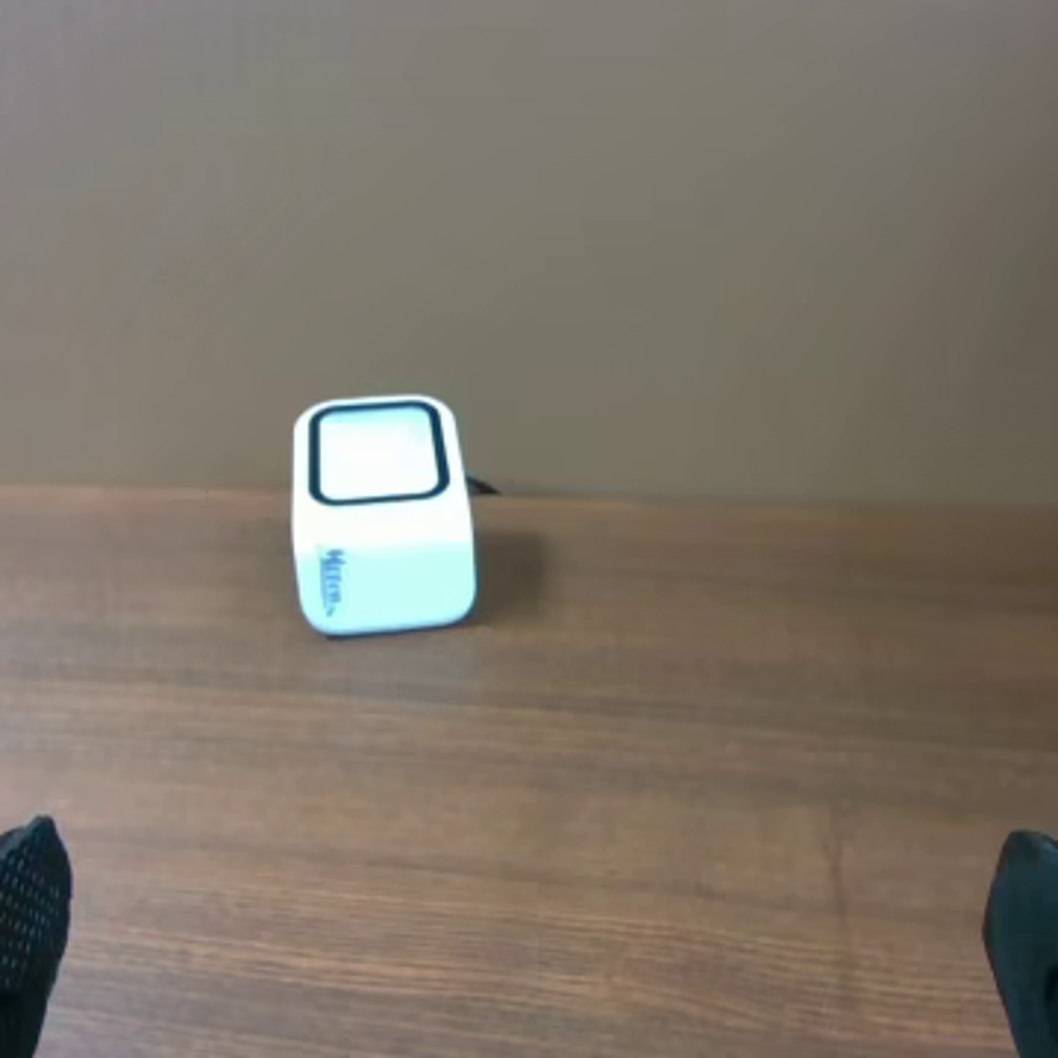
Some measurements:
the white rounded-rectangular scanner @ column 377, row 483 width - 90mm
